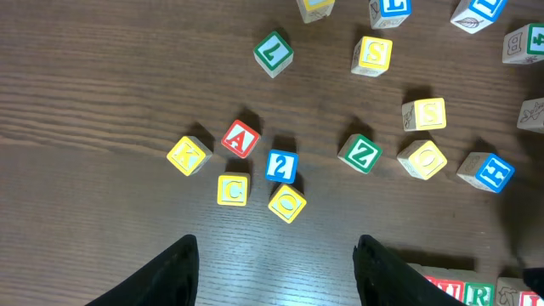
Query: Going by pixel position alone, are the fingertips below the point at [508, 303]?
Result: No.
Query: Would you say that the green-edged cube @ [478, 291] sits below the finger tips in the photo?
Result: Yes.
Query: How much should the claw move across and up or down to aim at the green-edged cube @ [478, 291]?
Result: 0.210 m to the right and 0.178 m down, roughly.
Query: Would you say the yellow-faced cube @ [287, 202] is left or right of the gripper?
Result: The yellow-faced cube @ [287, 202]? right.
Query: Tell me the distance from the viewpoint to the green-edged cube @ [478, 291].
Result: The green-edged cube @ [478, 291] sits about 0.279 m away.
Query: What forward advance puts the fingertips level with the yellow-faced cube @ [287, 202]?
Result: Around 0.158 m forward.
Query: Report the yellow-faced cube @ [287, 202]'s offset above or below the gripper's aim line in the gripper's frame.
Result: The gripper's vertical error to the yellow-faced cube @ [287, 202], expressed in its own frame, is 0.096 m down.
